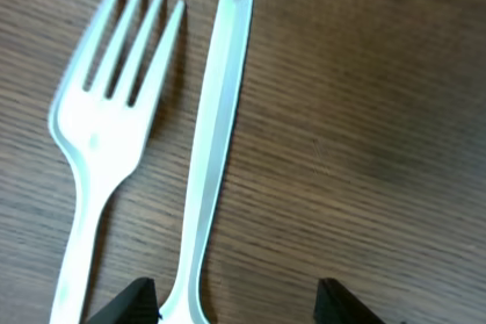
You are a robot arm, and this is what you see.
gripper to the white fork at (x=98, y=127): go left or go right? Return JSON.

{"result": "left"}

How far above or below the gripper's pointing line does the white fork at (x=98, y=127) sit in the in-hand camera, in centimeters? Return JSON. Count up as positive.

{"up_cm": 3.5}

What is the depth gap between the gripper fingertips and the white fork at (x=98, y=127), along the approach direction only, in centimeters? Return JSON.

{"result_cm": 2.8}

